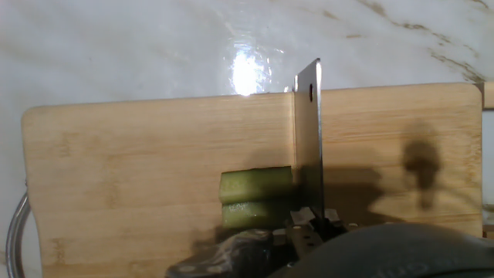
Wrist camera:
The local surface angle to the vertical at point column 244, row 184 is 65°.
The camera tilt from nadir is 2°.
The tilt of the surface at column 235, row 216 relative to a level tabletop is 8°.
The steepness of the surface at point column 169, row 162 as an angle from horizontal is 1°.
